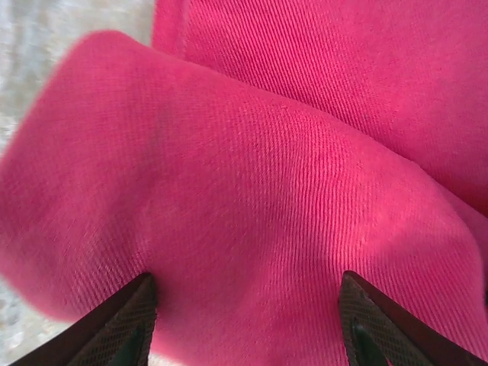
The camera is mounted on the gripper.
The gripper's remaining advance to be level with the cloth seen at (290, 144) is 2.5 cm.
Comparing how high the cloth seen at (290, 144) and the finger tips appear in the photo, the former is higher.
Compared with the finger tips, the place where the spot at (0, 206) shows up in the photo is higher.
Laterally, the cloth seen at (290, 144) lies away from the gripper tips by 1.4 cm right.
